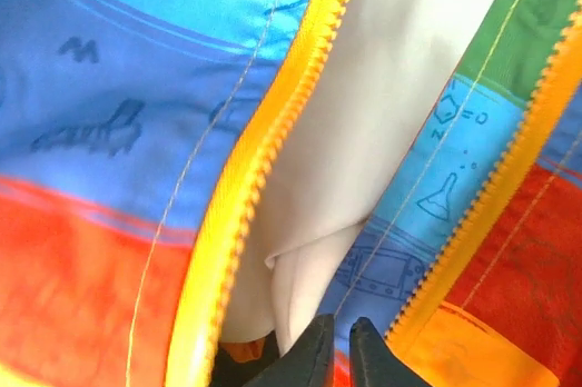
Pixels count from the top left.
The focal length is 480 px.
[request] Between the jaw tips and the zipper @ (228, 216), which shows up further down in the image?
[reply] the jaw tips
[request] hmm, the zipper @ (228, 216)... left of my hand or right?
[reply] left
